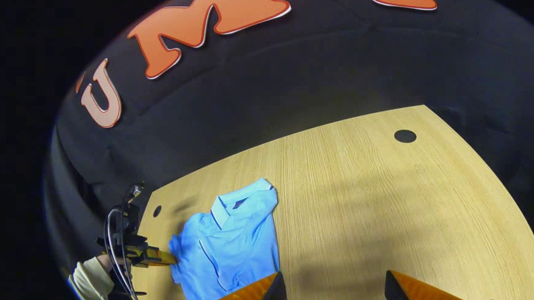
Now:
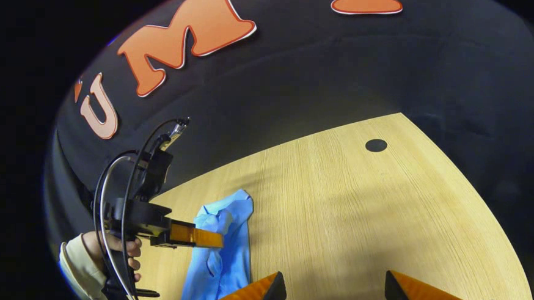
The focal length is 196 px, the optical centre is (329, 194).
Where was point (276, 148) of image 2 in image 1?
[297, 135]
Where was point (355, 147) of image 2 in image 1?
[384, 137]
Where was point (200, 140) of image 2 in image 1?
[215, 125]
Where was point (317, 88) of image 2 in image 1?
[347, 75]
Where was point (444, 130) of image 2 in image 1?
[465, 124]
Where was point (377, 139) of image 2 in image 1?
[405, 130]
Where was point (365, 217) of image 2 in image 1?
[403, 208]
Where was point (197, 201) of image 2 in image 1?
[210, 191]
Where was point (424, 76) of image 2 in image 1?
[450, 70]
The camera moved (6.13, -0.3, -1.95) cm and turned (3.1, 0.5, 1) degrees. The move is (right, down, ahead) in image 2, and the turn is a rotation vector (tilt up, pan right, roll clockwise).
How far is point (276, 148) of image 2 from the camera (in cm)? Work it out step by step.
Same point in image 1: (297, 135)
Lens distortion: too large to triangulate
Estimated depth ≈ 57.7 cm
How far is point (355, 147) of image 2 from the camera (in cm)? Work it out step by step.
Same point in image 1: (384, 137)
Lens distortion: too large to triangulate
Estimated depth ≈ 47.4 cm
